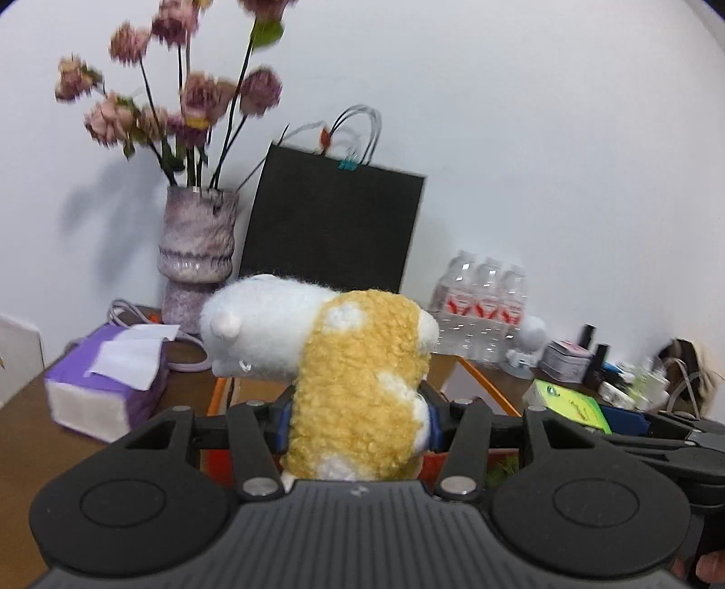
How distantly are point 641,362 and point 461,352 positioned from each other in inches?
28.96

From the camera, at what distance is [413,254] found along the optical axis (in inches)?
25.29

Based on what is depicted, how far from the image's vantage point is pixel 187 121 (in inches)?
13.31

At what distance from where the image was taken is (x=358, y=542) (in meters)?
0.045

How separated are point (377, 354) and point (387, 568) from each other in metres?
0.089

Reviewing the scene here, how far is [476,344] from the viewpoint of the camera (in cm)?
67.1

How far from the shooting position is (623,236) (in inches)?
26.80

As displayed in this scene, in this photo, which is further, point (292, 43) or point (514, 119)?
point (514, 119)

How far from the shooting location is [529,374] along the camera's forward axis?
679 mm

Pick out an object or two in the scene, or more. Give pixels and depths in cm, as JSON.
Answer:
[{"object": "purple tissue box", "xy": [105, 382], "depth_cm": 23.7}]

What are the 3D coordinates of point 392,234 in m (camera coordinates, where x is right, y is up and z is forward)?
(0.048, 0.108, 0.509)

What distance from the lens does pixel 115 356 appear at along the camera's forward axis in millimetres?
267

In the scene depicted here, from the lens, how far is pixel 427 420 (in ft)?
0.359

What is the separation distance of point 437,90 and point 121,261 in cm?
72.1

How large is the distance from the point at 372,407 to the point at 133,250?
2.208ft

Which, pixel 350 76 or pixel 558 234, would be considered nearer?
pixel 350 76

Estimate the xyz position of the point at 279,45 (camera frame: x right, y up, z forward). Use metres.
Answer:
(-0.153, 0.491, 0.488)
